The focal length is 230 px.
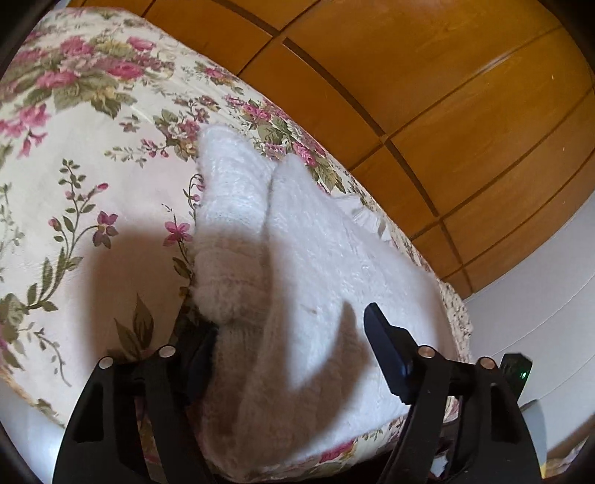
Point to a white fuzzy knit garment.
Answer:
(316,242)

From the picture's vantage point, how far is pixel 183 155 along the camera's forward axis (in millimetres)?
144

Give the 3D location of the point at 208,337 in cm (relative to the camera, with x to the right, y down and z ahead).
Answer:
(-3.5, 3.6, 8.0)

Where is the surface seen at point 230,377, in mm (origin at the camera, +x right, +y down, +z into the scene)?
(-26, 52, 78)

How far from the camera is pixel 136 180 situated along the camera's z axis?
100mm

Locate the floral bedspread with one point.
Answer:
[93, 149]

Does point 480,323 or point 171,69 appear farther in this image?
point 480,323

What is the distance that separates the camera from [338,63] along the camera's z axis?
0.402 m

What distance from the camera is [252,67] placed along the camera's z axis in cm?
41.3

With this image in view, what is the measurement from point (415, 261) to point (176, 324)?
0.599 meters

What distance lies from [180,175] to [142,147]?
0.034 metres

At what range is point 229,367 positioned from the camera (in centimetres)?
8.0

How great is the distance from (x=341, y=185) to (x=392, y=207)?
389 mm

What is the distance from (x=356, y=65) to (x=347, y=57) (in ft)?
0.096

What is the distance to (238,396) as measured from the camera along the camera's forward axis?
0.243 ft

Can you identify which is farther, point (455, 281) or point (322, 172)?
point (455, 281)

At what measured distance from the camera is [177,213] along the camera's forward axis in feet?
0.375

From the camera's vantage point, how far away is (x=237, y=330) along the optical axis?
0.089 m
